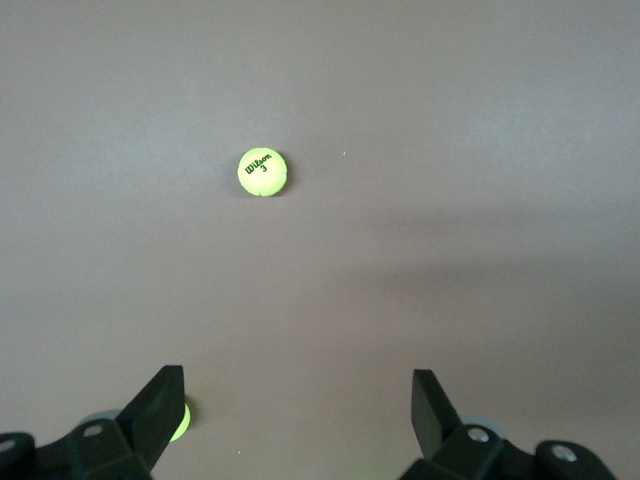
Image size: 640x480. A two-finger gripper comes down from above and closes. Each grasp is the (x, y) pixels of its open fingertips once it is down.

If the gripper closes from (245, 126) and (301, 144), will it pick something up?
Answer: No

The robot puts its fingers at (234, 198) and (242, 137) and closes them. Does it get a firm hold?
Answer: No

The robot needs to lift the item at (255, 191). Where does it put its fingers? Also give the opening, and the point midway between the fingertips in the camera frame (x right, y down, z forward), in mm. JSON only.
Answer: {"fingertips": [[259, 202], [267, 141]], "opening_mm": 87, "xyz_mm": [-85, -103, 554]}

